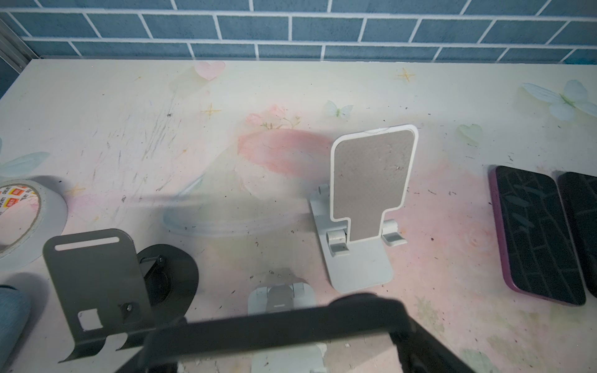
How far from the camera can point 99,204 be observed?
25.8 cm

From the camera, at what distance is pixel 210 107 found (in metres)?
0.326

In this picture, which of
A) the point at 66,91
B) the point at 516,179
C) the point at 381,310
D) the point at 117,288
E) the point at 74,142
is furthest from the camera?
the point at 66,91

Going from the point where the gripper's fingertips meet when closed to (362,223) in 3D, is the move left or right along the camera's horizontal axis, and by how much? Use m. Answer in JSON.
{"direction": "right", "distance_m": 0.064}

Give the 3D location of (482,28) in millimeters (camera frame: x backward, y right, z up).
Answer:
(-361, 330, 283)

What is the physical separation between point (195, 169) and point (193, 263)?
0.384 feet

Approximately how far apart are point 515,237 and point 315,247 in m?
0.224

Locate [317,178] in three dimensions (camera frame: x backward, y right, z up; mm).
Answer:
(-274, 34, 31)

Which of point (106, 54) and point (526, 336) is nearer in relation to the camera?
point (526, 336)

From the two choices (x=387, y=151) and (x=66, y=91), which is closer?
(x=387, y=151)

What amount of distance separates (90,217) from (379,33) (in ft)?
1.667

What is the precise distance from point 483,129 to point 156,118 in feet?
1.606

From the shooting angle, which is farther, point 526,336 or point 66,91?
point 66,91

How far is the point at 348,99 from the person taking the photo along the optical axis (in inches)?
13.18

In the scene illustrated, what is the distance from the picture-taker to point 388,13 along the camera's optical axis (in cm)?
34.3

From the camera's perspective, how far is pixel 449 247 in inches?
9.32

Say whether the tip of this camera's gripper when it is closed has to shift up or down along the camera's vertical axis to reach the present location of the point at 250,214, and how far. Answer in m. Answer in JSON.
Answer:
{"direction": "up", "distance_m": 0.039}

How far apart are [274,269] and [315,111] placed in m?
0.229

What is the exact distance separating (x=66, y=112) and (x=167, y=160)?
194mm

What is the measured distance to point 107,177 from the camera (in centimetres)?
27.3

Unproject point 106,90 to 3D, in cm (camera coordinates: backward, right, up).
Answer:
(-33.9, -29.7, 17.3)

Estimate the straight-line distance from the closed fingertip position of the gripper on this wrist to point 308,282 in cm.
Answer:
13.0

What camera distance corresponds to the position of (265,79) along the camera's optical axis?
0.352 meters

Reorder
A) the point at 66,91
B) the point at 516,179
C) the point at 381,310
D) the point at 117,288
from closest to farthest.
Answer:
1. the point at 381,310
2. the point at 117,288
3. the point at 516,179
4. the point at 66,91

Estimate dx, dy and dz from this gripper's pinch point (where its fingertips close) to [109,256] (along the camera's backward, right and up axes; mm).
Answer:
(-54, -128, 17)

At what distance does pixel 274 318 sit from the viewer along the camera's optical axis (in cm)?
6.1

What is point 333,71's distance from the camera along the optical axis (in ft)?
1.187
